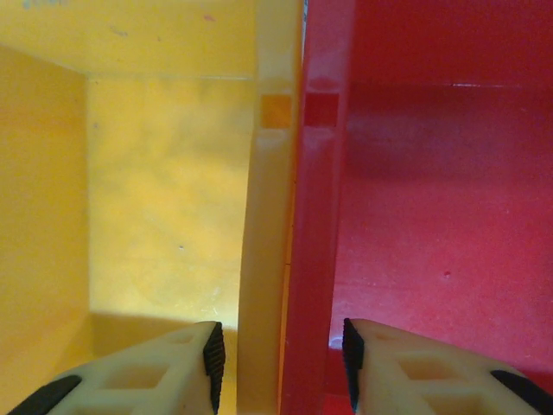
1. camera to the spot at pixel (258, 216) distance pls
7.5 cm
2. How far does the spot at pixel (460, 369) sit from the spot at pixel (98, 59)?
15.4 cm
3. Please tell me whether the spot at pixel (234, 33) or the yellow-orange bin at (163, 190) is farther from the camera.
The yellow-orange bin at (163, 190)
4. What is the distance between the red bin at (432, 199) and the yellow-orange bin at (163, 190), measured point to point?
12.0 cm
